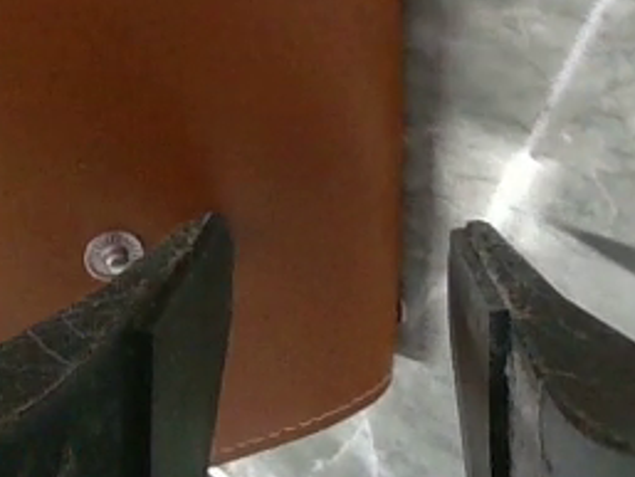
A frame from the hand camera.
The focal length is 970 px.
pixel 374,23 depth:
14.5 centimeters
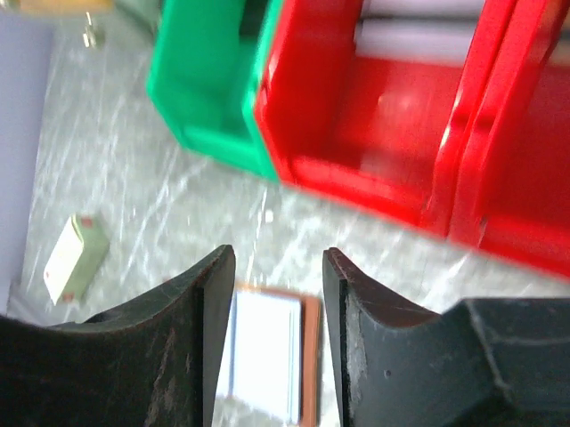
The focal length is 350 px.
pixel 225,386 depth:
31.9 centimeters
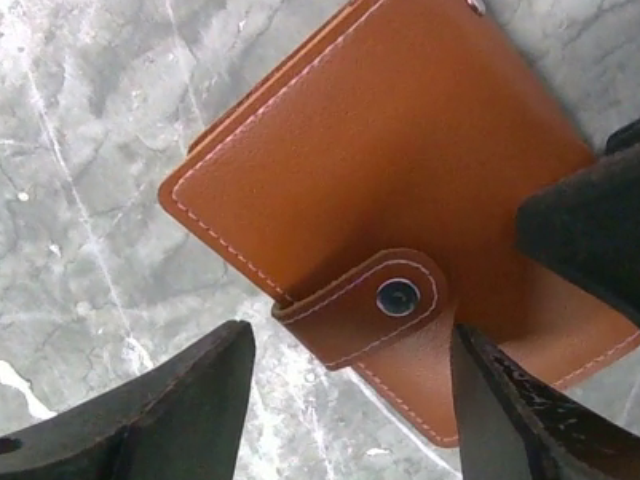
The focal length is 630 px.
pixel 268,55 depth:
14.3 centimeters
